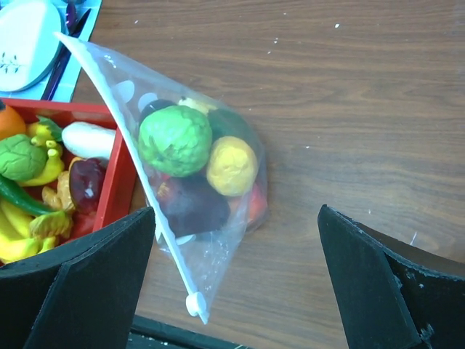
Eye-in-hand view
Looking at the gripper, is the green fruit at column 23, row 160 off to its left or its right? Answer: My answer: left.
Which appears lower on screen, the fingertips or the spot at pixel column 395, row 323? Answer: In the 2D image, the spot at pixel column 395, row 323 appears lower than the fingertips.
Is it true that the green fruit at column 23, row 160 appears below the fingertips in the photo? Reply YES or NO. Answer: NO.
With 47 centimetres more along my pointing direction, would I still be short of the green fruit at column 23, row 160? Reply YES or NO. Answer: NO
